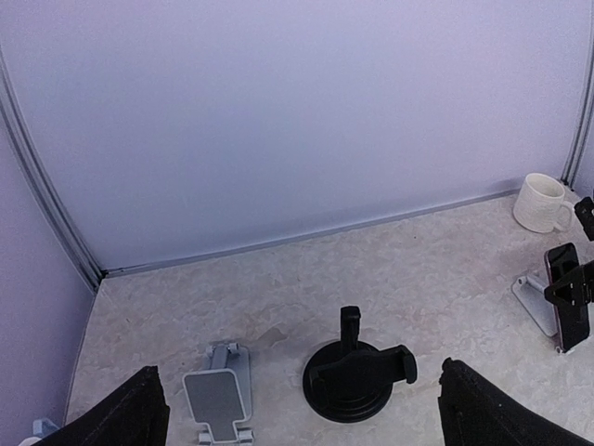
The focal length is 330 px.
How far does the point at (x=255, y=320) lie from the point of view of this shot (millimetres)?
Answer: That's 471 millimetres.
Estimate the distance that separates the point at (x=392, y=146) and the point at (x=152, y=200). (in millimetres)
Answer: Approximately 438 millimetres.
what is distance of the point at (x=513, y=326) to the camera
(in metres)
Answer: I'd say 0.392 metres.
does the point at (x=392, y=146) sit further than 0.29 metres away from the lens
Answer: yep
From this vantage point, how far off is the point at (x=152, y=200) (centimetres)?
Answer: Depth: 54.3 centimetres.
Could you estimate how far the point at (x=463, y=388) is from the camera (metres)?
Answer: It's about 0.077 metres away.
